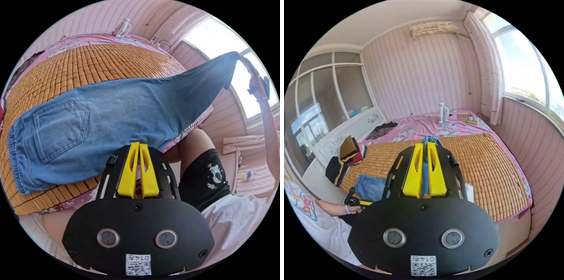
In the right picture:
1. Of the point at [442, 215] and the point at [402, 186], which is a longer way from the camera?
the point at [402, 186]
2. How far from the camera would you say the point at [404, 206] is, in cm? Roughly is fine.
roughly 4 centimeters
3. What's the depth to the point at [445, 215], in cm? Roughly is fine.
roughly 4 centimeters
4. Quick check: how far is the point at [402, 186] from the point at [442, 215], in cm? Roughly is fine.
roughly 4 centimeters
